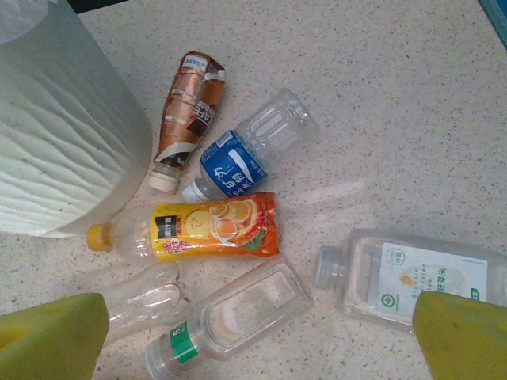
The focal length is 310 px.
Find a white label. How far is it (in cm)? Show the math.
Location: (412, 277)
Edge pixels: (379, 276), (485, 295)
Span in pixels = sqrt((485 - 379)**2 + (295 - 276)**2) = 108 px
Real span ~ 8.6 cm
Depth = focal length * real span / span in pixels = 310 * 8.6 / 108 = 24.7 cm
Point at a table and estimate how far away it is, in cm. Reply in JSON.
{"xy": [257, 340], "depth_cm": 26.9}
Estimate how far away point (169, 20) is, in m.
0.46
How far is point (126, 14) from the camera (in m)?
0.47
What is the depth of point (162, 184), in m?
0.35
